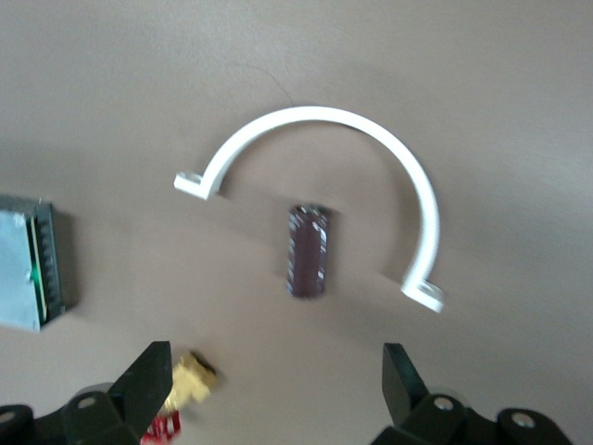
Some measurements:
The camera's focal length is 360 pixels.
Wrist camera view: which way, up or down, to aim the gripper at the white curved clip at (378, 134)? up
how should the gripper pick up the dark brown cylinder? grip it gently across its narrow sides so it doesn't roll or get crushed.
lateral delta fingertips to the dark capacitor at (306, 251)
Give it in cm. 1.5 right
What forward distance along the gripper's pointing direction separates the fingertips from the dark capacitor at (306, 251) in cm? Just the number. 8.2
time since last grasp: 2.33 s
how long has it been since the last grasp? it's been 2.33 seconds since the last grasp.
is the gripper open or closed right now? it's open
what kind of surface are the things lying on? they're on a plain, smooth greyish-beige surface.
